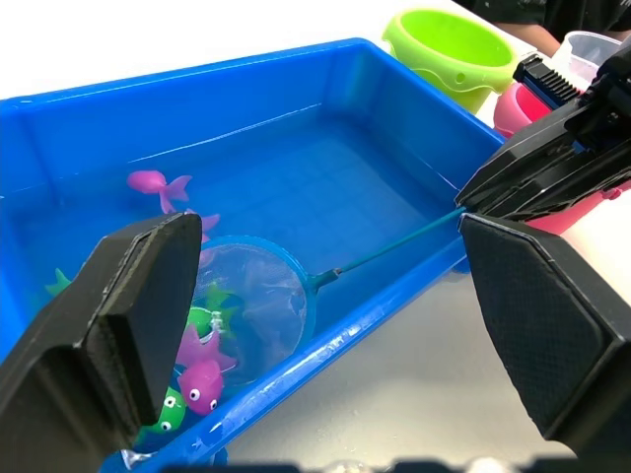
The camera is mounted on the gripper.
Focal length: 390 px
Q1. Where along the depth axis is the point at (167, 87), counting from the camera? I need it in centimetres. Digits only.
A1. 23.1

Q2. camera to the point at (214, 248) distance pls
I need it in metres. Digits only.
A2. 0.193

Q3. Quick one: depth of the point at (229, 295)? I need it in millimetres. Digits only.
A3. 199

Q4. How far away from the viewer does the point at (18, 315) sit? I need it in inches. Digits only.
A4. 5.5

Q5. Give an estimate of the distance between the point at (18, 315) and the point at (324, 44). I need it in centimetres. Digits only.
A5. 26.6

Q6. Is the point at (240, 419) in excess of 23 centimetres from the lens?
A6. no

